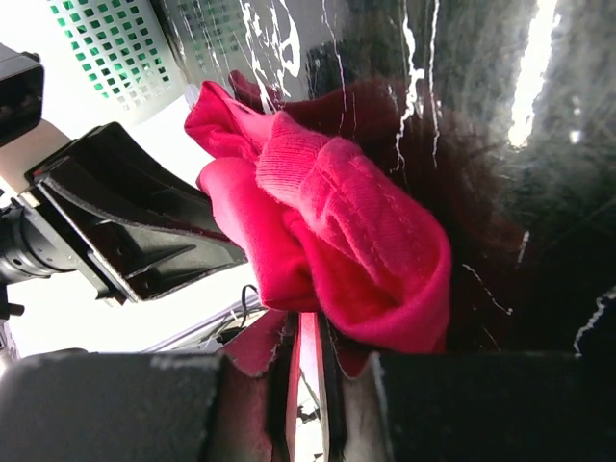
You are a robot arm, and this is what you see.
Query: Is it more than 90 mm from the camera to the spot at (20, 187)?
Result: yes
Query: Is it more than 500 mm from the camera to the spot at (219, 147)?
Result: no
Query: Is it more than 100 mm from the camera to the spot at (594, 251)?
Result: no
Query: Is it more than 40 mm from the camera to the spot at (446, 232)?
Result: yes
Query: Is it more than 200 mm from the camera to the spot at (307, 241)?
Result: no
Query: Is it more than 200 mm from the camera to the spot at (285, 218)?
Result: no
